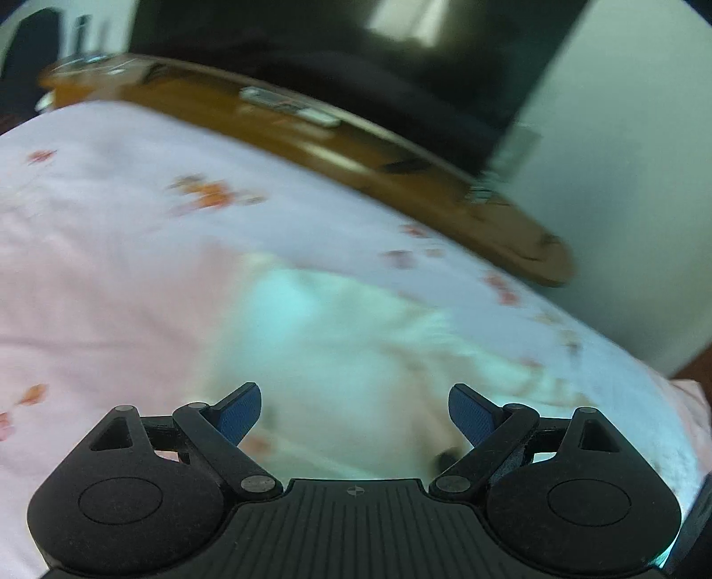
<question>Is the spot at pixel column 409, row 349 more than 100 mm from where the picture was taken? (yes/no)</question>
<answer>Yes.</answer>
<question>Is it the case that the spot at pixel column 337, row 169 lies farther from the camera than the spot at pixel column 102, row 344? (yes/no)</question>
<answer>Yes.</answer>
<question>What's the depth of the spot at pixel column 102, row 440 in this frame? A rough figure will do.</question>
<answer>67 mm.</answer>
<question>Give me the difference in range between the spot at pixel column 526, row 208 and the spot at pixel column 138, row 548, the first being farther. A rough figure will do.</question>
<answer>970 mm.</answer>
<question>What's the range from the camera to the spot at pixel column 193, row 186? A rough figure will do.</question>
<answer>299 mm.</answer>
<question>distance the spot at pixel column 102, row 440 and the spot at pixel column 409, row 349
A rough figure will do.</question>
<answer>239 mm.</answer>
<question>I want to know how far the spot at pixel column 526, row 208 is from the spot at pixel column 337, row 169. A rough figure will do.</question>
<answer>707 mm.</answer>
